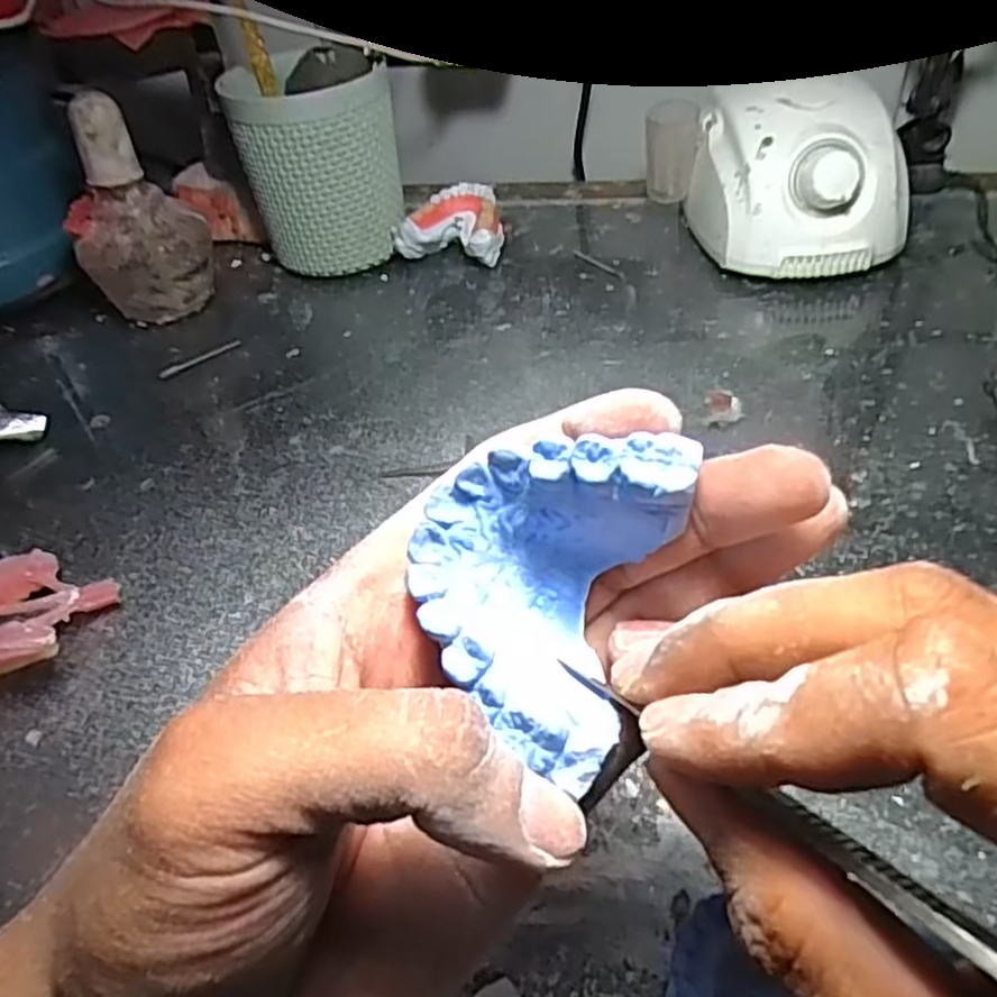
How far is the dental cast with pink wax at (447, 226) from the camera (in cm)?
49.6
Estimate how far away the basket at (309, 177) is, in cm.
48.2
